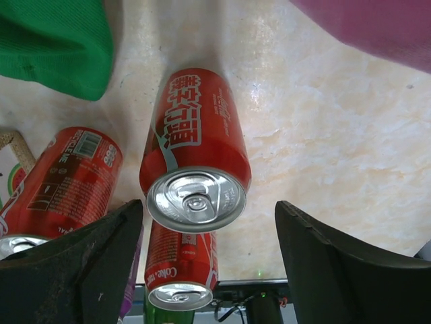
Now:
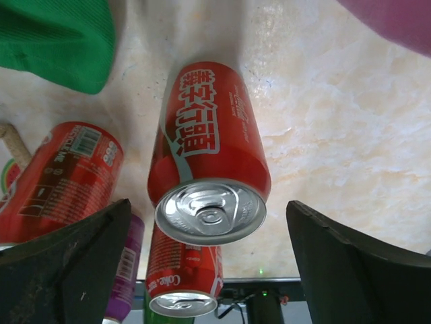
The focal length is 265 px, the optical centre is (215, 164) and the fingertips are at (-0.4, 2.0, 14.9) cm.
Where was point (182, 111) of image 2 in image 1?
[170, 111]
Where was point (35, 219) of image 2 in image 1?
[42, 213]
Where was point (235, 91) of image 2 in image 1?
[219, 93]
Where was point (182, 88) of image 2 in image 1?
[171, 91]
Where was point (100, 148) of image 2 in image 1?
[100, 151]
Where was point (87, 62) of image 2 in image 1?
[89, 71]
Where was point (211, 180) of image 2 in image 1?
[194, 168]
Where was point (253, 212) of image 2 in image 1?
[235, 200]
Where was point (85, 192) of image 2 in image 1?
[88, 190]
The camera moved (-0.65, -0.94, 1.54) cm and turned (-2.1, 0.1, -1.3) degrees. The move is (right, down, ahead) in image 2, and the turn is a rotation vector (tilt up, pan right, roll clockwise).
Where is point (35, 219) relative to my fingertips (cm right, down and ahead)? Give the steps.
In image 1: (42, 213)
Lens distortion: small
With the camera's turn undone = (42, 213) rotated by (2.1, -0.1, 1.3) degrees = (41, 199)
Disparity in y = 199 - 219 = -20 px
Pixels from centre = 199 - 164 = 35 px
Depth = (focal length × move down - pixels from centre × move ahead) / disparity = (265 × (-0.94) - 35 × 1.54) / (-20) = (-249.1 - 53.9) / (-20) = -303 / (-20) = 15.2 cm
Right of the camera ≈ -10.5 cm
Down from the camera ≈ 3.2 cm
From the fingertips = (right, down, depth) - fingertips = (-10.5, 3.2, 15.2) - (-0.4, 2.0, 14.9) = (-10.1, 1.2, 0.3) cm
Between the fingers? no
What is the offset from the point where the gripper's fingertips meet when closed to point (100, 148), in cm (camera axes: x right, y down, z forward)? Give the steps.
In image 1: (100, 151)
Lens distortion: small
With the camera's turn undone = (100, 151) rotated by (2.1, -0.1, 1.3) degrees = (100, 139)
Disparity in y = 139 - 148 = -9 px, too small to triangulate
Estimated depth ≈ 20.4 cm
Right of the camera ≈ -9.0 cm
Down from the camera ≈ -1.2 cm
From the fingertips = (right, down, depth) - fingertips = (-9.0, -1.2, 20.4) - (-0.4, 2.0, 14.9) = (-8.6, -3.2, 5.5) cm
Between the fingers? no
